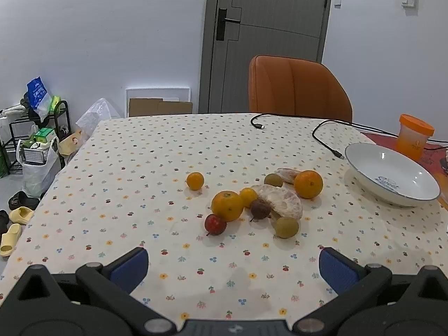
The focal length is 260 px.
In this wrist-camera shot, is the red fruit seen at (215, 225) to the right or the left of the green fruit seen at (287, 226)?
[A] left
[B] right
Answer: [A]
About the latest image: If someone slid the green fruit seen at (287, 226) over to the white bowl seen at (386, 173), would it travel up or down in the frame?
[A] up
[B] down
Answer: [A]
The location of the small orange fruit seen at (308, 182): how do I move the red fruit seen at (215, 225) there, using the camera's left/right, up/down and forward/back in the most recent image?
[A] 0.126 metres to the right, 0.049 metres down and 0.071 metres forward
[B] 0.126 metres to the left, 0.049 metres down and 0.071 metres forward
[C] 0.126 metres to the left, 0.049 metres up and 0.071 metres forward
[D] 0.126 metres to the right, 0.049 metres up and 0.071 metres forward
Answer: [D]
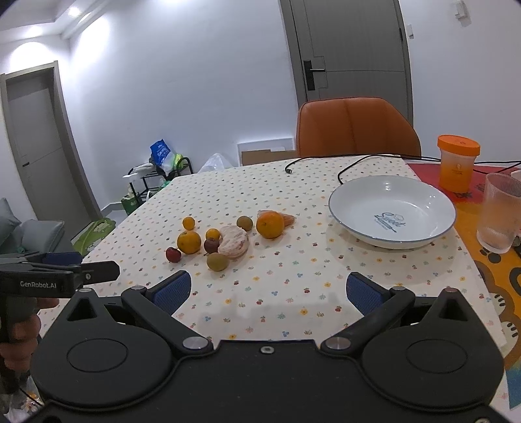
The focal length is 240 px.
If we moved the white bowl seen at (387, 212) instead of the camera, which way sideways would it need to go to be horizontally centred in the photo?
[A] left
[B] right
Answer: [A]
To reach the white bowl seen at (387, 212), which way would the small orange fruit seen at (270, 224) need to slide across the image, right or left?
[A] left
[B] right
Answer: [B]
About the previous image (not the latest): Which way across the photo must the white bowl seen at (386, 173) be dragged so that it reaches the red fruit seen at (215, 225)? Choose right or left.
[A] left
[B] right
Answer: [A]
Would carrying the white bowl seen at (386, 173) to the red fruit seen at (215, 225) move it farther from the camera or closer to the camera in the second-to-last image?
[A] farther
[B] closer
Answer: [B]
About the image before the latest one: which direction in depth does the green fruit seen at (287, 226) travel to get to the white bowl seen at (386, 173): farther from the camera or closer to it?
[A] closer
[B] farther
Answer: [B]
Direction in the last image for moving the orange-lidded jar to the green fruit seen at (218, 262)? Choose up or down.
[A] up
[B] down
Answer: [B]
